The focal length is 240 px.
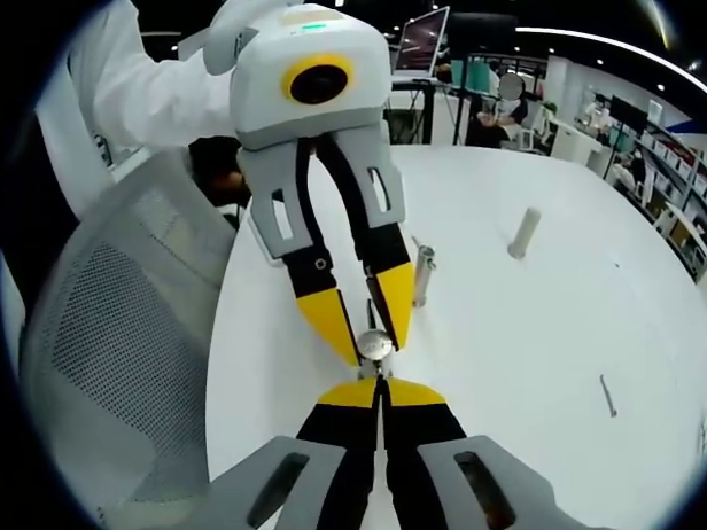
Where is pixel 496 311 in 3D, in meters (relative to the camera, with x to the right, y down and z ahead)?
(0.139, 0.045, 0.206)

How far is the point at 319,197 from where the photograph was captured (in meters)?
0.372

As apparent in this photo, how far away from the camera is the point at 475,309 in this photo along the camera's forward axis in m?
0.211

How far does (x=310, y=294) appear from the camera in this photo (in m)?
0.116

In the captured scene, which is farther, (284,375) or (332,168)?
(284,375)

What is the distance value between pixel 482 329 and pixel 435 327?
0.045 meters

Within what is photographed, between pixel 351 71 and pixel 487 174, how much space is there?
1.509 ft

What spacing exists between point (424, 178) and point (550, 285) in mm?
280

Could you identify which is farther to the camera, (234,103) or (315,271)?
(315,271)

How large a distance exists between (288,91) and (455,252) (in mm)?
246

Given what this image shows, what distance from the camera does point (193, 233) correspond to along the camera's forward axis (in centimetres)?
26.0

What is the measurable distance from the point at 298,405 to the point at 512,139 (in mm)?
2610

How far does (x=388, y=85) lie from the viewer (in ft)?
0.293

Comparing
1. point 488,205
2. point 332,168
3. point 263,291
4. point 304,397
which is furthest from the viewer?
point 488,205

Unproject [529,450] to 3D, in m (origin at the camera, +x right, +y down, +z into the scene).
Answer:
(0.134, 0.143, 0.109)

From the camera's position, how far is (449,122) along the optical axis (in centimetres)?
165.6

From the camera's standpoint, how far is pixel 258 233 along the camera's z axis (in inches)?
4.50

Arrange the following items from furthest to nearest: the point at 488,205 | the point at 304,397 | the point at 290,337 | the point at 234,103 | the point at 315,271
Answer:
the point at 488,205 → the point at 290,337 → the point at 304,397 → the point at 315,271 → the point at 234,103

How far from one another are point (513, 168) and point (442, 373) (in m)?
0.546

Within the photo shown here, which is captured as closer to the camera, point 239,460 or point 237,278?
point 239,460

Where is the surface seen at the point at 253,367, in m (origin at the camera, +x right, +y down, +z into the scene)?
(-0.087, 0.087, 0.184)

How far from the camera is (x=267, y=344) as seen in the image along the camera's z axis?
0.200m

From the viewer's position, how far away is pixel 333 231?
1.012 feet
